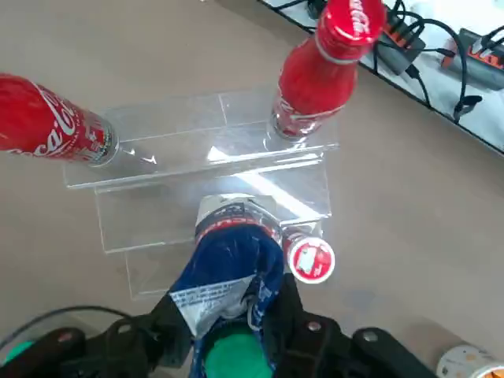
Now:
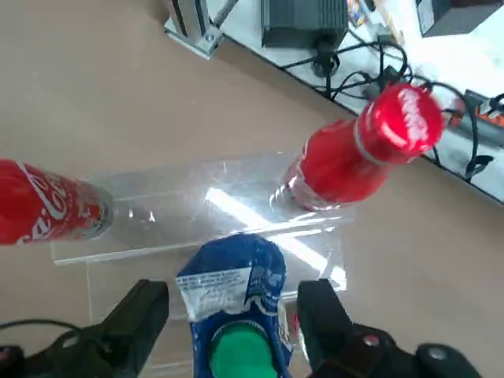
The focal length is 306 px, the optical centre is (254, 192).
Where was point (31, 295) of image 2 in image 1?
[49, 229]
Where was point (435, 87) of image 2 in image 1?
[426, 24]
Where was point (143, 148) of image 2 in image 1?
[142, 92]
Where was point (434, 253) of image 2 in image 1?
[418, 191]
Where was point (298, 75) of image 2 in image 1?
[291, 16]
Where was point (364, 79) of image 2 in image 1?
hidden
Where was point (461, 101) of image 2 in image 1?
[454, 40]
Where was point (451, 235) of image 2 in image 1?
[436, 173]
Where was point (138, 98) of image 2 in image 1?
[135, 41]
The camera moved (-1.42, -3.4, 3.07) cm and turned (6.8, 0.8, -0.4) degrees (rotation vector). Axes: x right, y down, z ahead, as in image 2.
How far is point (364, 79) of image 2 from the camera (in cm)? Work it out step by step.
In image 1: hidden, so can't triangulate
Depth ≈ 46.7 cm
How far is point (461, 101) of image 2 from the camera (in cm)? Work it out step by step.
In image 1: (454, 40)
Lens distortion: small
Without the rotation = (454, 40) rotated by (-6.8, -0.8, 0.4) degrees = (439, 85)
Parallax in x = 439 − 461 = -22 px
Pixels from centre = 439 − 254 = 185 px
Depth = (focal length × move right − pixels from centre × move ahead) / parallax = (306 × (-1.42) − 185 × 3.07) / (-22) = (-434.52 − 567.95) / (-22) = -1002.47 / (-22) = 45.6 cm
